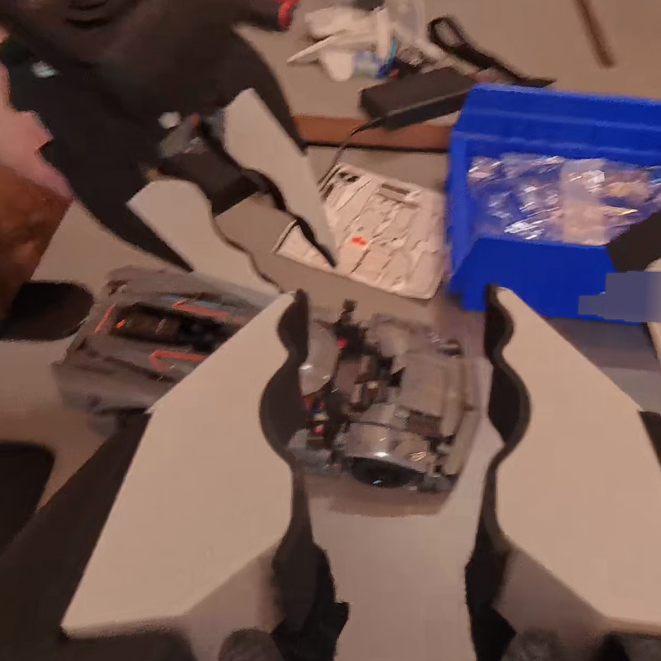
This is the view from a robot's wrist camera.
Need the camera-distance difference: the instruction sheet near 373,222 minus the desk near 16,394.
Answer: Approx. 0.106 metres
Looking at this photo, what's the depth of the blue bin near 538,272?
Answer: Approx. 0.429 metres
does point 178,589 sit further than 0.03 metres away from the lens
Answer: Yes
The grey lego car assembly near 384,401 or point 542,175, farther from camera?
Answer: Point 542,175
